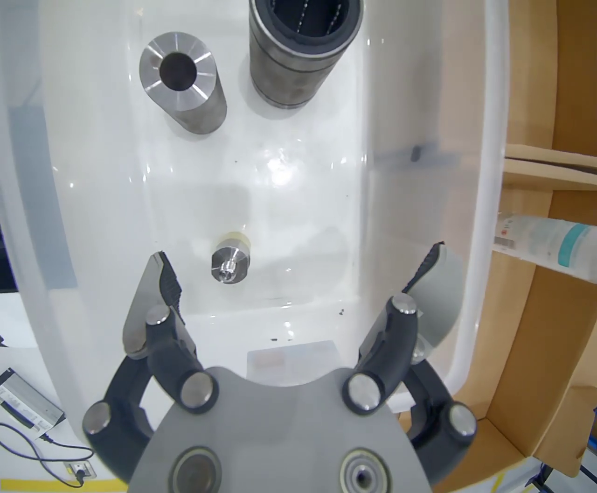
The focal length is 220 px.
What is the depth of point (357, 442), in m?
0.048
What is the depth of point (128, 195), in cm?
16.1
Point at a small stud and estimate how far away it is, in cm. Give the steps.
Pixel: (229, 264)
Opposite edges: (212, 257), (250, 260)
Apparent size = √((250 - 212)² + (260 - 257)²) = 38 px
Physical size ≈ 2.3 cm
Distance from the camera = focal length × physical size / apparent size = 220 × 2.3 / 38 = 13.3 cm
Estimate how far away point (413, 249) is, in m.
0.141
